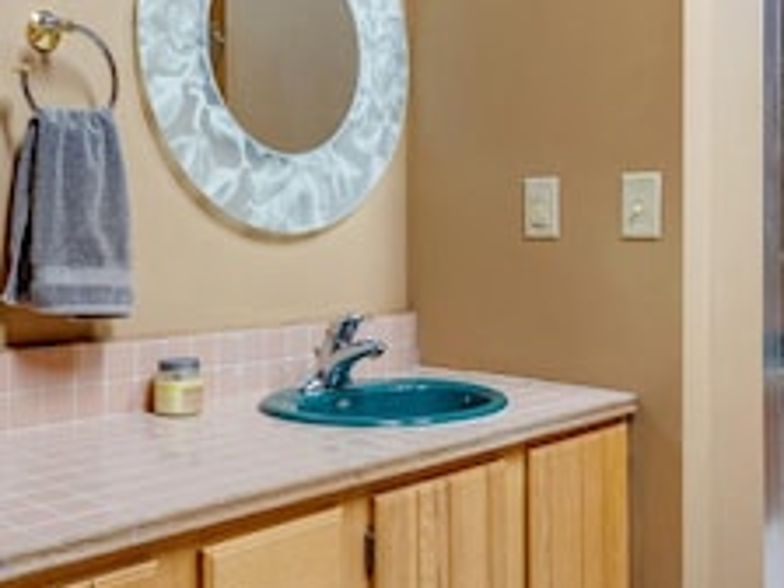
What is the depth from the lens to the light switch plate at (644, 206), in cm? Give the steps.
Edge pixels: (641, 170), (641, 240)
Actual size across the view ≈ 13.3 cm
Size in pixels = 240 − 170 = 70 px
Focal length ≈ 1040 px
Depth = focal length × actual size ÷ size in pixels = 1040 × 13.3 ÷ 70 = 197.6 cm
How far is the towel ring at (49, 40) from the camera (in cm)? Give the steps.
Edge pixels: (24, 25), (120, 82)
Actual size across the view ≈ 18.1 cm
Size in pixels = √((120 − 24)² + (82 − 25)²) = 112 px
Depth = focal length × actual size ÷ size in pixels = 1040 × 18.1 ÷ 112 = 168.1 cm
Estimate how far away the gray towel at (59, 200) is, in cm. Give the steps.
Edge pixels: (67, 107), (67, 319)
Actual size across the view ≈ 33.5 cm
Size in pixels = 319 − 107 = 212 px
Depth = focal length × actual size ÷ size in pixels = 1040 × 33.5 ÷ 212 = 164.3 cm
